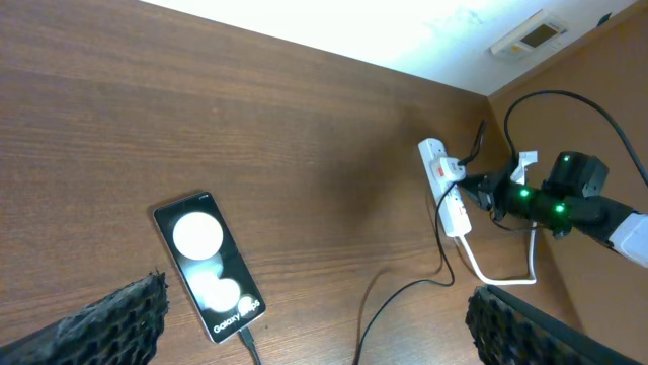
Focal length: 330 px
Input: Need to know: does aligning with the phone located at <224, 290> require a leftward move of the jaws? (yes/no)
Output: yes
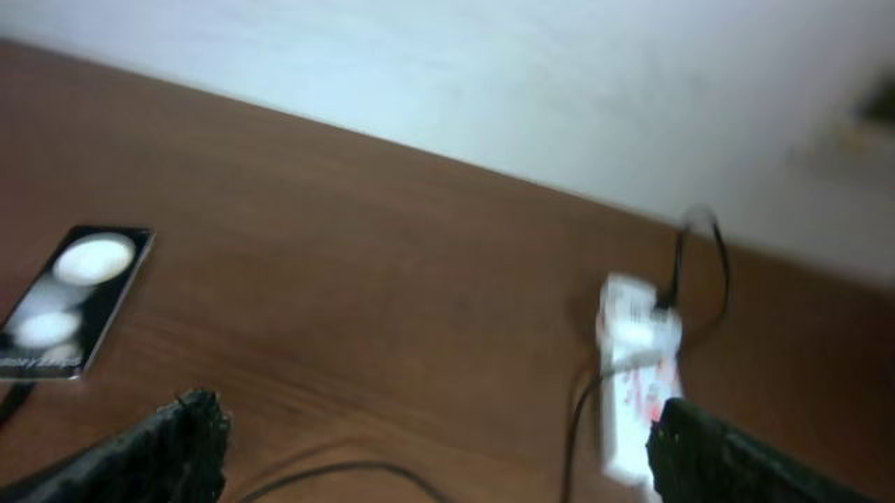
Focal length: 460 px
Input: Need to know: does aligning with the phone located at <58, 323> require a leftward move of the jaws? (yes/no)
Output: yes
